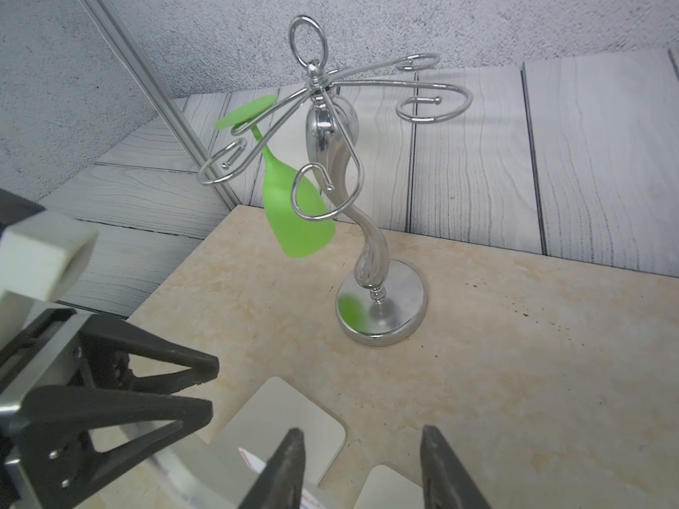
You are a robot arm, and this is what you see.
fingertips → the curled stand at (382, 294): 13 inches.
